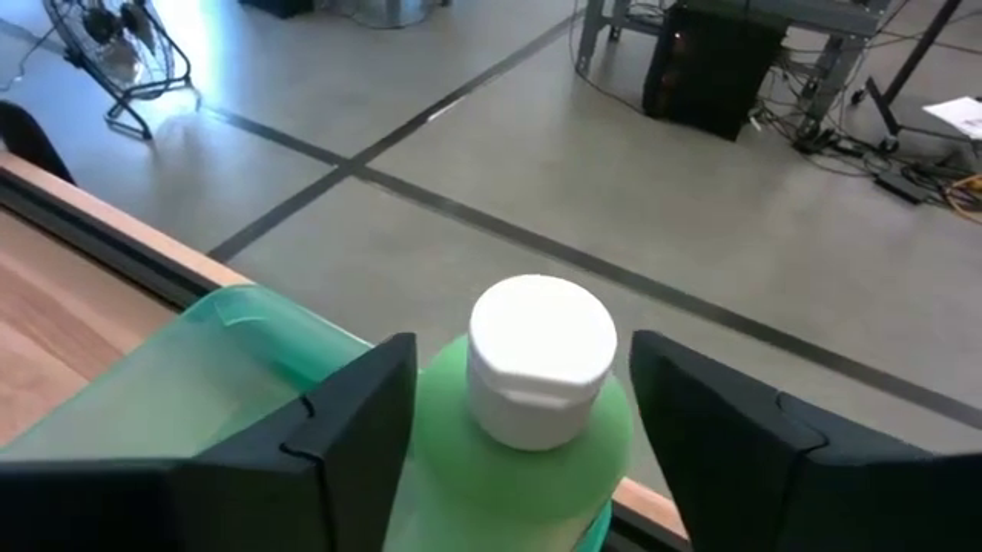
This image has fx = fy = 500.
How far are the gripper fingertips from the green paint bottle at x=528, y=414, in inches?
Something like 0.8 inches.
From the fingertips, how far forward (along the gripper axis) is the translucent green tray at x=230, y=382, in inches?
Close to 4.4 inches.
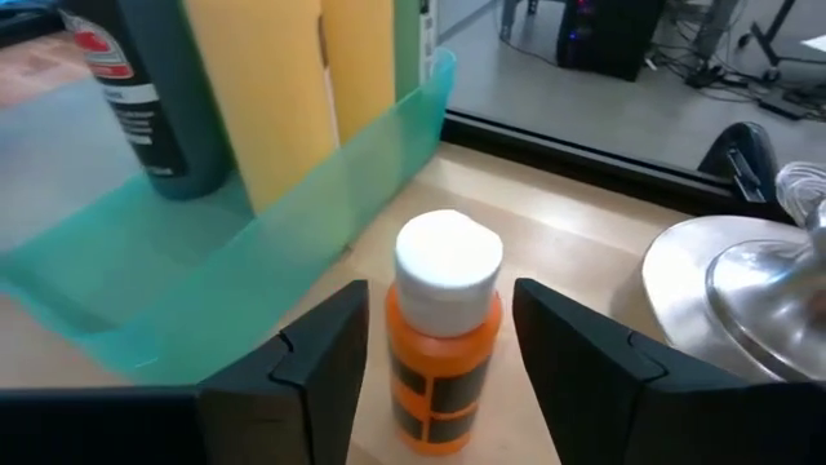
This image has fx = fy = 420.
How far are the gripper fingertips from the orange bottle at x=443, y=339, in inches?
Something like 0.4 inches.
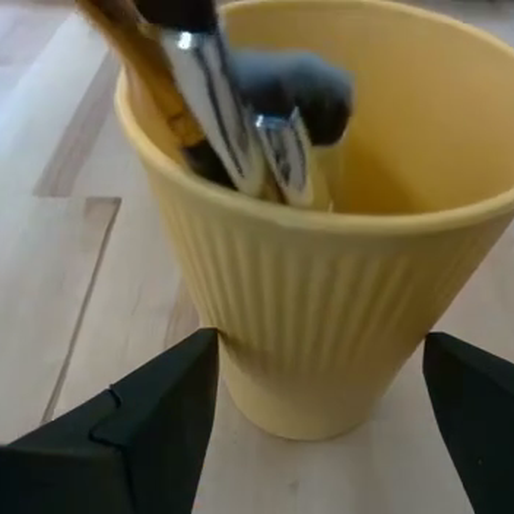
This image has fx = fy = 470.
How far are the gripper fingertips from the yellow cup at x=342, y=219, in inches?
Something like 2.0 inches.
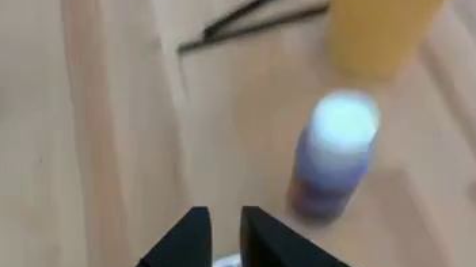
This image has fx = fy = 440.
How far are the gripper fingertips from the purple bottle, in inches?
Something like 3.6 inches.
